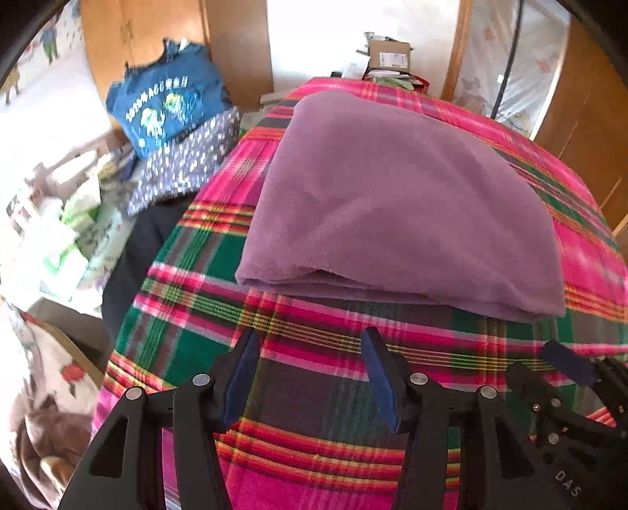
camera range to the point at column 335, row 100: 15.9 cm
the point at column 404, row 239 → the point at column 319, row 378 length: 8.9 cm
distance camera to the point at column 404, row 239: 12.0 cm
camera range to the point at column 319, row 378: 12.6 cm
